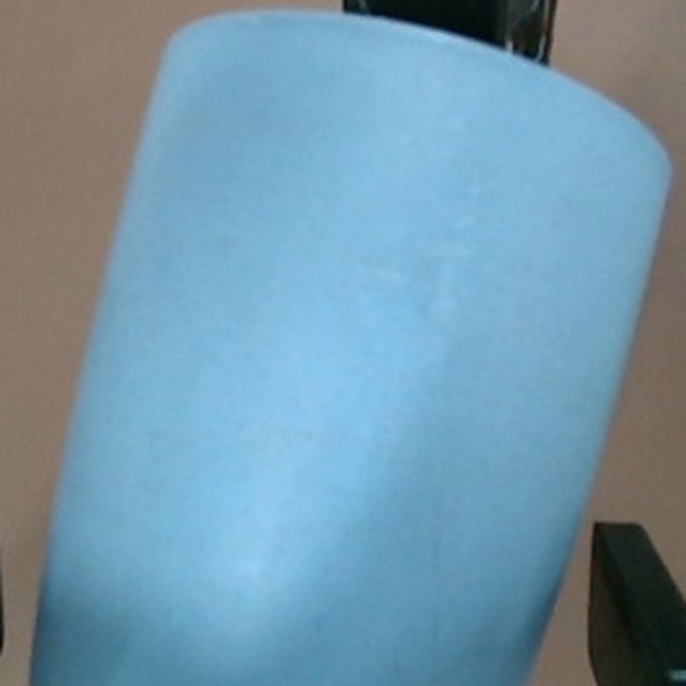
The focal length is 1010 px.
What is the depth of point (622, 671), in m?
0.132
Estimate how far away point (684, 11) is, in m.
0.620
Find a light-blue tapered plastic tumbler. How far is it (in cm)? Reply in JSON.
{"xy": [387, 236], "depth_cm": 12.6}
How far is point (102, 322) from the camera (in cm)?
14.8
